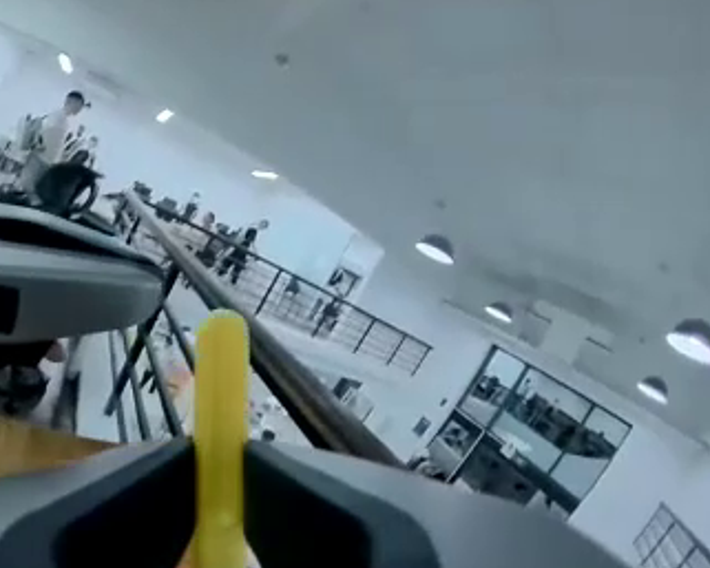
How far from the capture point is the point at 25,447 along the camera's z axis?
1.024 ft

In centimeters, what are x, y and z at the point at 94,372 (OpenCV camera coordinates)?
(-141.4, 52.3, 144.0)

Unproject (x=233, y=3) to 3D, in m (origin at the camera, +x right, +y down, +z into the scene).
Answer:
(-0.956, -2.773, 2.546)

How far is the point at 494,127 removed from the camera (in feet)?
10.251

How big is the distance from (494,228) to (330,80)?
2.790 meters

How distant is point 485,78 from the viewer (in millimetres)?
2664

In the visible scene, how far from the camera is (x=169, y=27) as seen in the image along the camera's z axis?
2.505 m

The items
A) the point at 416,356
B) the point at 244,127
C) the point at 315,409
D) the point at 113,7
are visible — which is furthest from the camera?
the point at 416,356

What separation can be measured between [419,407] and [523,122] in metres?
5.974

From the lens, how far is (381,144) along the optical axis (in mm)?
4129

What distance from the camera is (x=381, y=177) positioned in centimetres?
463.7

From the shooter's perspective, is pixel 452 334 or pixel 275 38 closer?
pixel 275 38

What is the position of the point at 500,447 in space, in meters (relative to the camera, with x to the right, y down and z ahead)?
(3.124, 3.231, 6.699)

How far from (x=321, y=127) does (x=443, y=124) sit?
4.838 feet

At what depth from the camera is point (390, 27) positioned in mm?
2525

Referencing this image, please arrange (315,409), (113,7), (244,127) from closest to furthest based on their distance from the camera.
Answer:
(315,409) → (113,7) → (244,127)

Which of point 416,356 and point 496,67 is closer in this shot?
point 496,67

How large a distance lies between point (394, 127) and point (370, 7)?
1.451 meters

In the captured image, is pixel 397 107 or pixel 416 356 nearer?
pixel 397 107

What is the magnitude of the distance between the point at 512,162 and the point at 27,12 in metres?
5.143

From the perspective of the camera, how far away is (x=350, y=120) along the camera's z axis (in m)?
3.944

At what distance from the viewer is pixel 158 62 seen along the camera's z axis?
2.727 meters

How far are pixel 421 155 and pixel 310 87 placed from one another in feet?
4.962
